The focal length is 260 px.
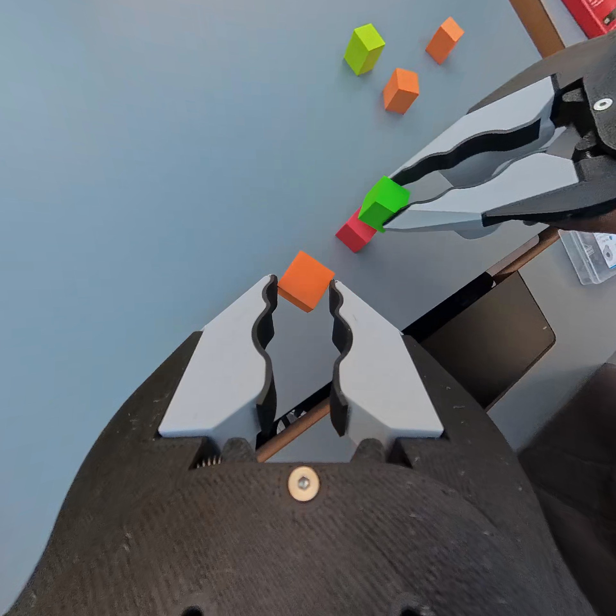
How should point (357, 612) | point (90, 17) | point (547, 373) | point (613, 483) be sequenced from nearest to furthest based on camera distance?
point (357, 612) < point (613, 483) < point (90, 17) < point (547, 373)

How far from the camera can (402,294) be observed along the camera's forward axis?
25.5 centimetres

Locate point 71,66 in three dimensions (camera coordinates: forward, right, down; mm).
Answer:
(202, -185, -188)

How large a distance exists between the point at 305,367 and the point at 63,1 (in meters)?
0.355

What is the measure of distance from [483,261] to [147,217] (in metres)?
0.335

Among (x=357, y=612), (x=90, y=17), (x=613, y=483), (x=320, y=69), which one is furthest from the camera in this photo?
(x=320, y=69)

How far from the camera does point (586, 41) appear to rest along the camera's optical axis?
5.37 inches

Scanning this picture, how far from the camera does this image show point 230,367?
8.0 centimetres

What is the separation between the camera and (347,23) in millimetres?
291

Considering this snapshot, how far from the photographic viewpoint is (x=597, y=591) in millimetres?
162

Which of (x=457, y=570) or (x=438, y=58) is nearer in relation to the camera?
(x=457, y=570)

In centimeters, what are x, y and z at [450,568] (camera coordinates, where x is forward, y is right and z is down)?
(4.1, 2.2, 4.1)

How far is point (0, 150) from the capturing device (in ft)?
0.592

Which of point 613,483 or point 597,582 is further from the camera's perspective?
point 613,483

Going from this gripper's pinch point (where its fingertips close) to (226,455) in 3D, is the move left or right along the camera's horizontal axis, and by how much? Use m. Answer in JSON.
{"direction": "left", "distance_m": 0.019}

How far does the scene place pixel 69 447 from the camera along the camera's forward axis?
0.165 m

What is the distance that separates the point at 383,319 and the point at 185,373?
73mm

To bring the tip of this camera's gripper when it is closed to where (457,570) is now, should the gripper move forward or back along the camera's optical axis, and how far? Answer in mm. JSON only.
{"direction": "back", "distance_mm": 112}

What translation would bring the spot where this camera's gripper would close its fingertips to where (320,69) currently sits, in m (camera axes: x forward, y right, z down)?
(0.117, 0.013, -0.235)

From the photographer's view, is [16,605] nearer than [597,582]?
Yes

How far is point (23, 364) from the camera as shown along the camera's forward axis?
0.166 m

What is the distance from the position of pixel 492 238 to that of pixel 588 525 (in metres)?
0.262

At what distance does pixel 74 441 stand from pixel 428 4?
0.592 metres

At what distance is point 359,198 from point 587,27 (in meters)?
0.503

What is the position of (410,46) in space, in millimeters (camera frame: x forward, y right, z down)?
(314, 125, -318)

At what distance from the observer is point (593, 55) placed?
0.133 metres

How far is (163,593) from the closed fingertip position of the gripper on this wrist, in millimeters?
129
